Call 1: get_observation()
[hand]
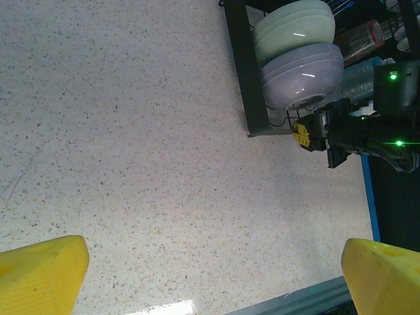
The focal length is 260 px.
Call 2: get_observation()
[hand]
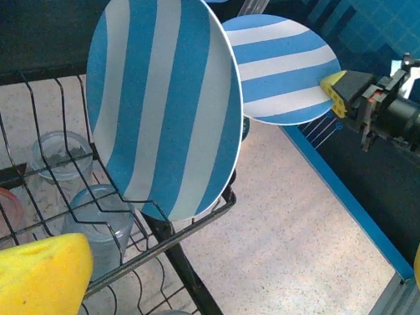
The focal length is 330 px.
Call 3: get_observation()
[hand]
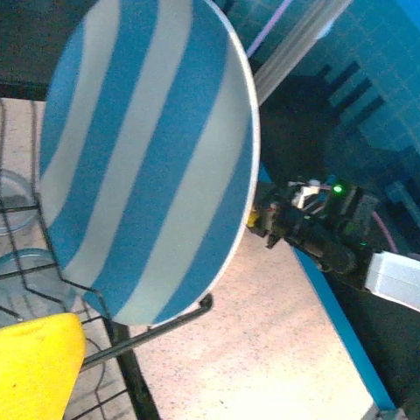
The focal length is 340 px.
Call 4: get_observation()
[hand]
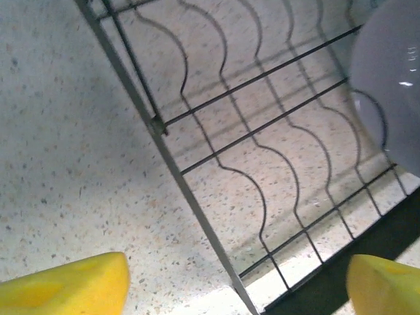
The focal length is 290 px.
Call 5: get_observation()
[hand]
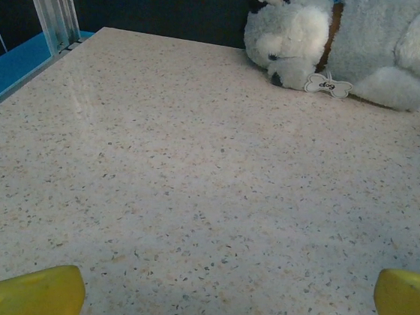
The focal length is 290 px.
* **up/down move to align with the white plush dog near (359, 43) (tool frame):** 2.4 inches up
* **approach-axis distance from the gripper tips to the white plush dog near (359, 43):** 10.9 inches
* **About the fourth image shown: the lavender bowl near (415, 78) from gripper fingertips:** 10.4 inches
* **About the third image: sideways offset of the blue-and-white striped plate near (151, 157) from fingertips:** 2.3 inches to the left
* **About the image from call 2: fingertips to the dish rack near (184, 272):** 3.6 inches to the left, 11.8 inches down, 9.5 inches forward
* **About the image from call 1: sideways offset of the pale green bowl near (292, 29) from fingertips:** 4.9 inches to the right
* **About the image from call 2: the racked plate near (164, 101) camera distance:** 10.7 inches
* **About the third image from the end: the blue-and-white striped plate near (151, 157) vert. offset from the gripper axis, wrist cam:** 0.4 inches up
